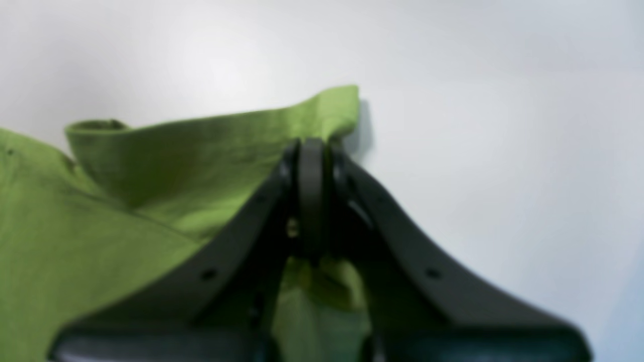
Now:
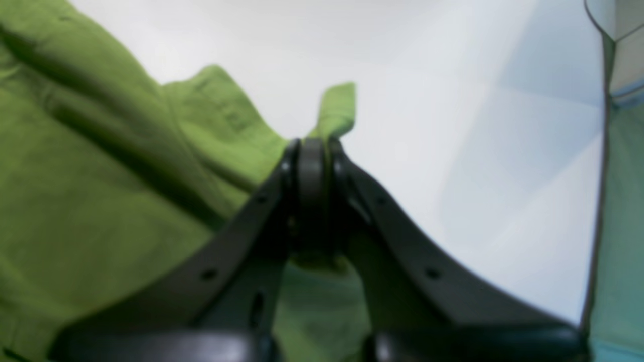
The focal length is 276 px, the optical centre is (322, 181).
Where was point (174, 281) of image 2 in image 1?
on the gripper
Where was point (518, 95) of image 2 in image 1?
out of view
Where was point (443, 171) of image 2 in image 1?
[598, 284]
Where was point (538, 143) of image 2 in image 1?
out of view
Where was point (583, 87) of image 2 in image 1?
out of view
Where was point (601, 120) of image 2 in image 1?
out of view
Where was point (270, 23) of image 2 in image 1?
[237, 62]
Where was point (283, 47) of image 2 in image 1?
[260, 98]
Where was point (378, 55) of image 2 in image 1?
[431, 61]
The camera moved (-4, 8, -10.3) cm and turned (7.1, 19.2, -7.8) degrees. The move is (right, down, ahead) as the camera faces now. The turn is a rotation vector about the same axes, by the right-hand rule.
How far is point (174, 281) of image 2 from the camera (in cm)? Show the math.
In image 1: it moves with the camera, so can't triangulate
Estimated depth ≈ 5.6 cm
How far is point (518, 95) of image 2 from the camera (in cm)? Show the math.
In image 1: out of view, so can't triangulate
Estimated depth ≈ 27.4 cm
